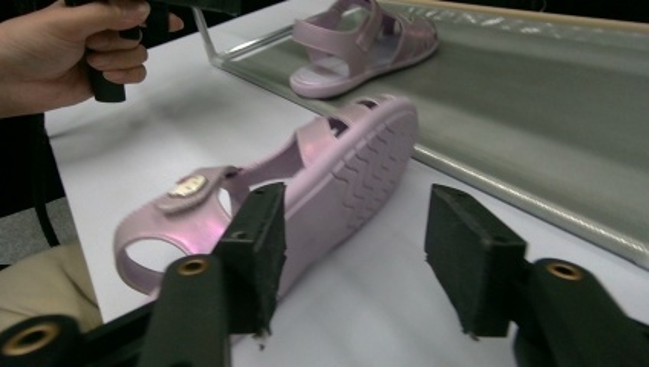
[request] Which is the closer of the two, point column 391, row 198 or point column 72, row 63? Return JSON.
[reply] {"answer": "point column 391, row 198"}
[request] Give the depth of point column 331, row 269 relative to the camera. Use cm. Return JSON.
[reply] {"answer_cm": 17.6}
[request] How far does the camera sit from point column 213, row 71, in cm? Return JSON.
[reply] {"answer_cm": 42.0}
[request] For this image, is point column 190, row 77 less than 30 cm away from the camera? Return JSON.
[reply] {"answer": false}
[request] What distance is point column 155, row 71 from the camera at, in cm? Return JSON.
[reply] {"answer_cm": 45.8}
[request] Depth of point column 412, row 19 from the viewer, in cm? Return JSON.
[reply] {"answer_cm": 33.5}
